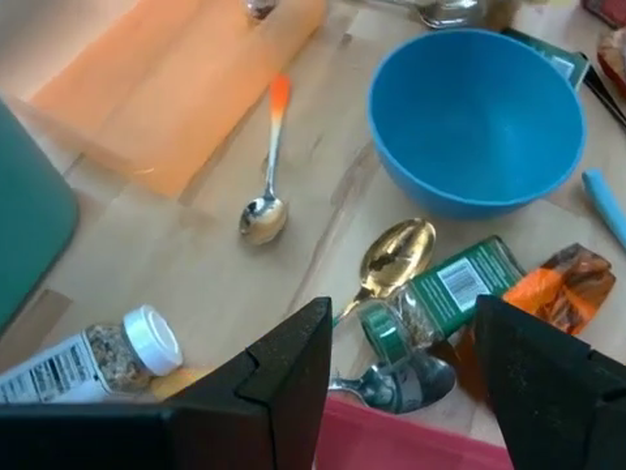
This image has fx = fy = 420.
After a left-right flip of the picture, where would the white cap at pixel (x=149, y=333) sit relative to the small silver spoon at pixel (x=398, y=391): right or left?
right
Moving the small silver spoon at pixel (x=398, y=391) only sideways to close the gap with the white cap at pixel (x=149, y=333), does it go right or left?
left
